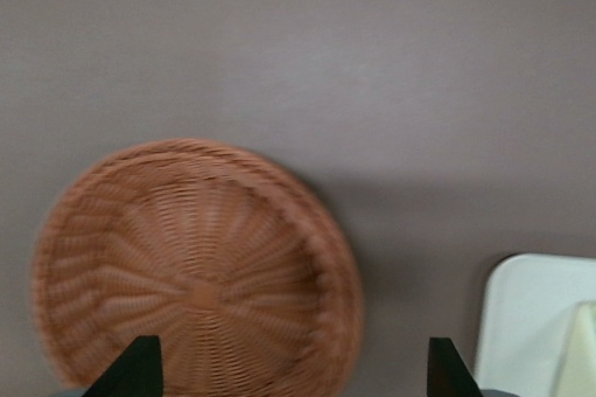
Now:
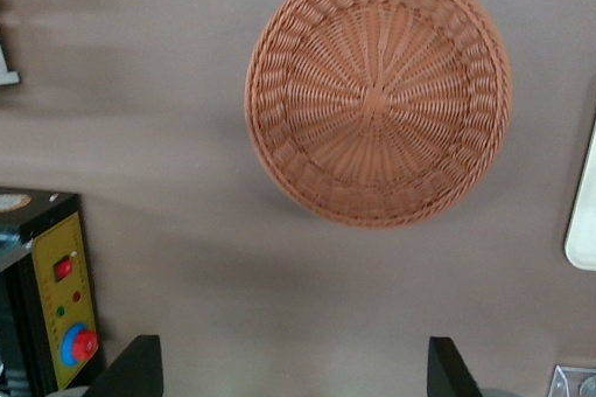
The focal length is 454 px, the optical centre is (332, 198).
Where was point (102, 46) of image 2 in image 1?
out of view
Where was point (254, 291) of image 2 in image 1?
out of view
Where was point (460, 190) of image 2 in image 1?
out of view
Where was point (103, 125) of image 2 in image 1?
out of view
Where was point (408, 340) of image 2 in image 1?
out of view
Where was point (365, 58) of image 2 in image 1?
[193, 242]
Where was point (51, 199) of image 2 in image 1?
out of view
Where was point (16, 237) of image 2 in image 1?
out of view
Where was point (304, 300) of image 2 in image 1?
out of view
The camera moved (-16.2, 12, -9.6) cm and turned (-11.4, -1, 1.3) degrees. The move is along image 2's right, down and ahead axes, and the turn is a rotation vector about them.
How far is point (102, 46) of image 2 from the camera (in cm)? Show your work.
Same point in image 1: out of view, so can't triangulate
Depth by eye ≈ 55.4 cm
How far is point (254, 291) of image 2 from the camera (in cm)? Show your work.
Same point in image 1: out of view, so can't triangulate
Depth by eye ≈ 66.0 cm
